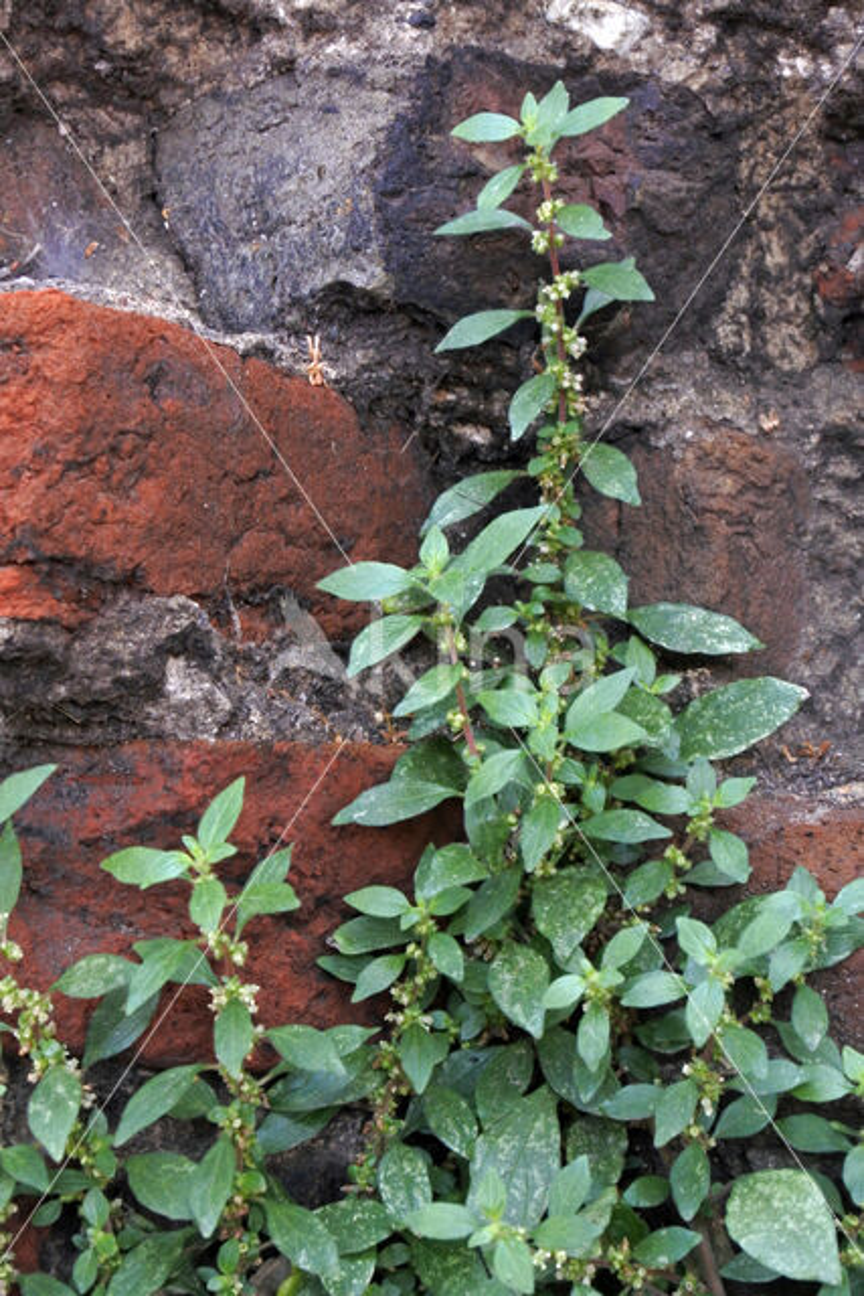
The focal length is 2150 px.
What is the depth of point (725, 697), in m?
0.93
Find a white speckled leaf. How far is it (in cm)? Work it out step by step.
Position in the image: (521, 1157)
Edges: (510, 1222), (537, 1090)
Apparent size = sqrt((537 - 510)**2 + (1222 - 1090)**2) = 135 px
True size ~ 5.3 cm
Depth = focal length * true size / apparent size = 2150 * 5.3 / 135 = 84.4 cm
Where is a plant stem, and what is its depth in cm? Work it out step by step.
Position in the image: (559, 304)
Edges: (547, 181), (565, 422)
Apparent size = sqrt((565 - 547)**2 + (422 - 181)**2) = 242 px
True size ~ 10.5 cm
Depth = focal length * true size / apparent size = 2150 * 10.5 / 242 = 93.3 cm
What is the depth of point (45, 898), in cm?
86.5
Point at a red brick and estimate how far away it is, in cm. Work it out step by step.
Position in the image: (158, 821)
Edges: (25, 885), (446, 837)
Apparent size = sqrt((446 - 25)**2 + (885 - 837)**2) = 424 px
True size ~ 17.3 cm
Depth = focal length * true size / apparent size = 2150 * 17.3 / 424 = 87.7 cm
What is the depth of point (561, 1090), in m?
0.87
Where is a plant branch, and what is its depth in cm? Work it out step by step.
Position in the image: (462, 695)
Edges: (448, 626), (474, 754)
Apparent size = sqrt((474 - 448)**2 + (754 - 626)**2) = 131 px
True size ~ 5.3 cm
Depth = focal length * true size / apparent size = 2150 * 5.3 / 131 = 87.0 cm
